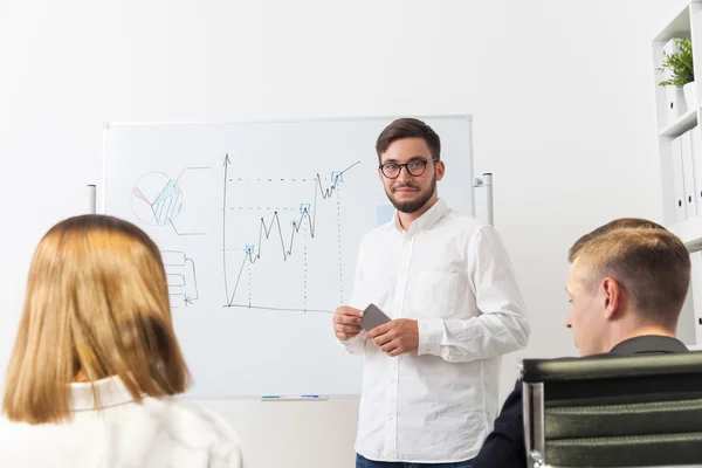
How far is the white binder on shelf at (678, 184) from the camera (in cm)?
316.6
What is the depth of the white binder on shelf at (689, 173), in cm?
308.4
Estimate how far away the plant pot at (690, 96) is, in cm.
301.6
